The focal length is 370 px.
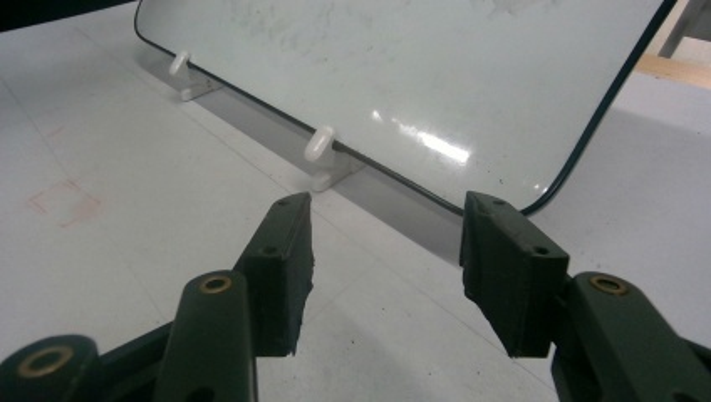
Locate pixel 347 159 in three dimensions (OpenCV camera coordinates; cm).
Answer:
(-0.4, -2.5, 22.3)

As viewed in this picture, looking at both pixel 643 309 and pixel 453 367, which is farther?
pixel 453 367

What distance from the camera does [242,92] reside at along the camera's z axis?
0.838 ft

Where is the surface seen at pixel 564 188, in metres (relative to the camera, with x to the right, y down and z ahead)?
(0.126, -0.007, 0.219)

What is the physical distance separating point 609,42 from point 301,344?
18.2cm

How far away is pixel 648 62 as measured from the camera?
35.7 cm

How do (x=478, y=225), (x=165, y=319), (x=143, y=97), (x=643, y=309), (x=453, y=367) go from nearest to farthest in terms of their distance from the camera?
(x=643, y=309)
(x=478, y=225)
(x=453, y=367)
(x=165, y=319)
(x=143, y=97)

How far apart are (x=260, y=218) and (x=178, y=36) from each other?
202 mm

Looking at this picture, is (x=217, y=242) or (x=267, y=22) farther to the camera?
(x=267, y=22)

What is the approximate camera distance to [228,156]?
9.95 inches

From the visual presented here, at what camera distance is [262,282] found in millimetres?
73

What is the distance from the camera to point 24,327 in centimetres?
16.8

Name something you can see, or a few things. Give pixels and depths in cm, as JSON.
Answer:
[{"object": "white stand", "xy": [321, 151], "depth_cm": 20.3}]

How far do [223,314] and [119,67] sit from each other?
39.9 centimetres

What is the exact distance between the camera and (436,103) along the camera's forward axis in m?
0.18

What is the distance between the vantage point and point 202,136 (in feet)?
0.89

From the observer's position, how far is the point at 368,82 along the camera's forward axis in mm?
205

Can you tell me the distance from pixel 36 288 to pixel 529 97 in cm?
25.7
